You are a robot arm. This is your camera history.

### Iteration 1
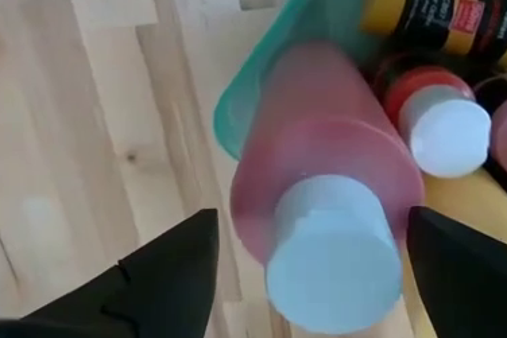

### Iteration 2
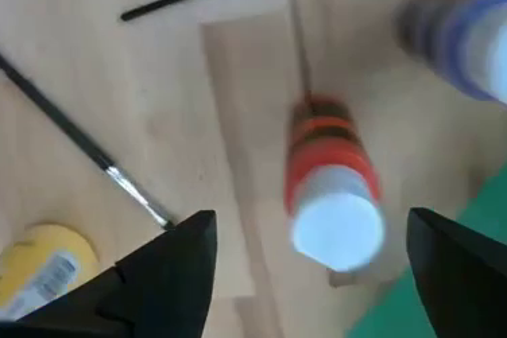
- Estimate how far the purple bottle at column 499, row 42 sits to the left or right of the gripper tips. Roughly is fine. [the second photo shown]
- right 43 mm
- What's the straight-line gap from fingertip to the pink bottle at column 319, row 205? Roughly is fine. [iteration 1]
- ~25 mm
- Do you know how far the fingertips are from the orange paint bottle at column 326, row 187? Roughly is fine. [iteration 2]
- ~21 mm
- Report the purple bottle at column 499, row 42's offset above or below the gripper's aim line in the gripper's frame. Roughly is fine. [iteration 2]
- up 45 mm
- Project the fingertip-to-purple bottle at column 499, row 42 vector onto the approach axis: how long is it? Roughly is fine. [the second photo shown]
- ~14 mm
